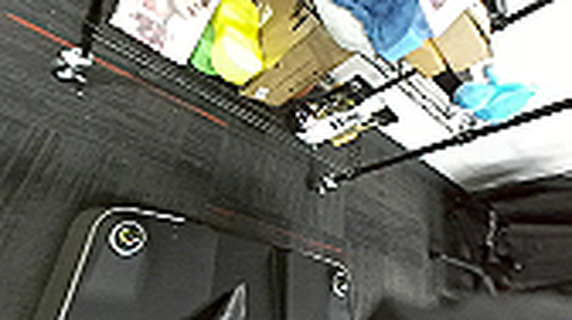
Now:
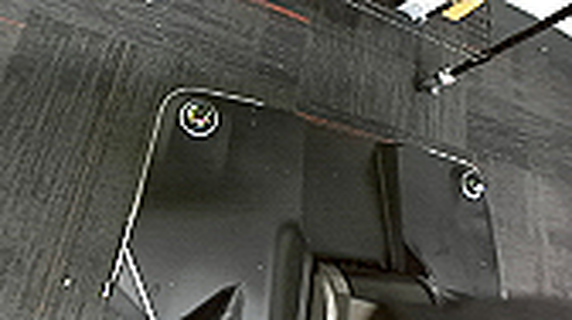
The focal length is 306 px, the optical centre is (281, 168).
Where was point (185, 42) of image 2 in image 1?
[111, 136]
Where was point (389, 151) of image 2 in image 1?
[282, 257]
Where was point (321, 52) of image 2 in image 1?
[235, 153]
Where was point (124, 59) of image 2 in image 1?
[44, 148]
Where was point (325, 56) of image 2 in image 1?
[237, 156]
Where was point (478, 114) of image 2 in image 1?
[353, 209]
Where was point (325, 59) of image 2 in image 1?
[237, 159]
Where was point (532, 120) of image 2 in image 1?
[390, 214]
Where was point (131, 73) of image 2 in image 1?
[49, 162]
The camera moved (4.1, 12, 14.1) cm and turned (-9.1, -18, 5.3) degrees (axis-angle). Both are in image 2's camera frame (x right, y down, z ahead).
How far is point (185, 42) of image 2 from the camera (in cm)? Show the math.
Same point in image 1: (111, 136)
Lens distortion: small
Corrected for the turn = (111, 136) rotated by (9.1, 18, -5.3) degrees = (215, 102)
Disparity in y = 102 − 42 = 60 px
Pixels from centre = 102 − 168 = -66 px
Depth = (focal length × move down − pixels from centre × move ahead) / disparity = (306 × 12 − (-66) × 14.1) / 60 = (3672 − (-930.6)) / 60 = 4602.6 / 60 = 76.7 cm
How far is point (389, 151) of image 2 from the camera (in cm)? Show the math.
Same point in image 1: (282, 257)
Lens distortion: small
Corrected for the turn = (282, 257) rotated by (9.1, 18, -5.3) degrees = (386, 204)
Disparity in y = 204 − 151 = 53 px
Pixels from centre = 204 − 168 = 36 px
Depth = (focal length × move down − pixels from centre × move ahead) / disparity = (306 × 12 − 36 × 14.1) / 53 = (3672 − 507.6) / 53 = 3164.4 / 53 = 59.7 cm
